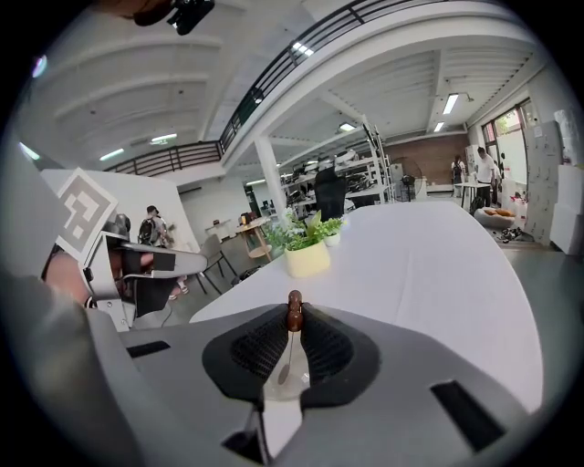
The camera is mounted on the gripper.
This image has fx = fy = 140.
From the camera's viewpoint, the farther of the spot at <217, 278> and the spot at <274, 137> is the spot at <274, 137>.
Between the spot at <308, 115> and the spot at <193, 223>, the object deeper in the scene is the spot at <193, 223>.
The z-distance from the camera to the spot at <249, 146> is 3.2 m.
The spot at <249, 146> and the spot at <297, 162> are 1.4 m apart.
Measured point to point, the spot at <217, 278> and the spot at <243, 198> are 5.1 m apart.
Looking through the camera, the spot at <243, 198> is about 6.8 m away.
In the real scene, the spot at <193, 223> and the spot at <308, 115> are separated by 5.9 m, point to point.
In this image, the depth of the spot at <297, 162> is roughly 3.1 m.
